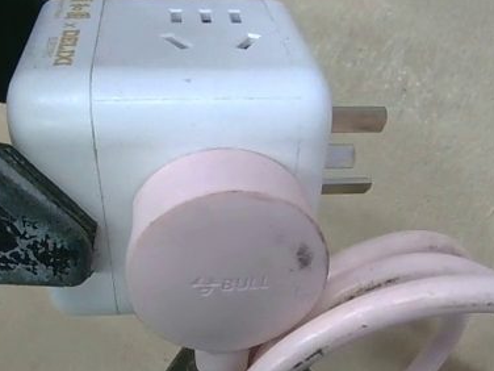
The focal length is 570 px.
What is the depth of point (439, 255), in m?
0.12
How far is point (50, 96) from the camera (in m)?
0.10
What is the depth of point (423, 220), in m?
0.19
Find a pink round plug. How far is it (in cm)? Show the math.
Location: (227, 246)
Endpoints: (227, 150), (227, 350)
Apparent span = 350 - 150 = 200 px
Actual span: about 3.6 cm
Depth = focal length * actual span / apparent span = 570 * 3.6 / 200 = 10.3 cm
